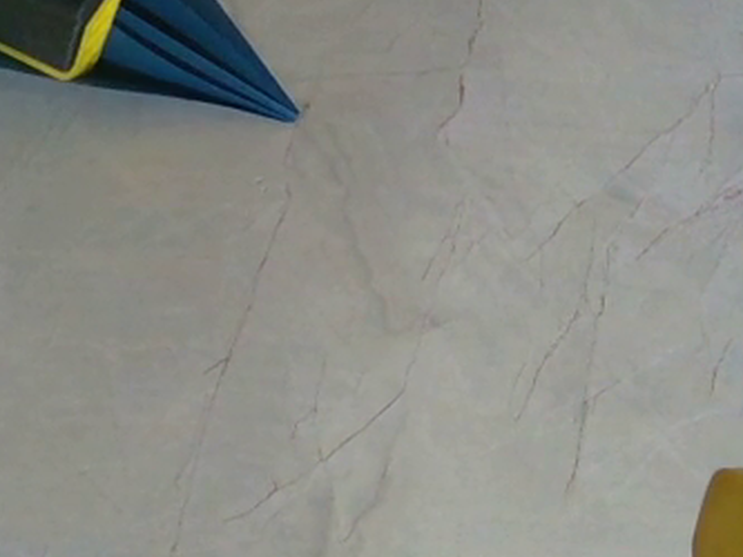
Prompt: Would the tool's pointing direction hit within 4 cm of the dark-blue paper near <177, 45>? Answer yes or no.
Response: yes

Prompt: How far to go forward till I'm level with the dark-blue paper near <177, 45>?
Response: roughly 9.0 in

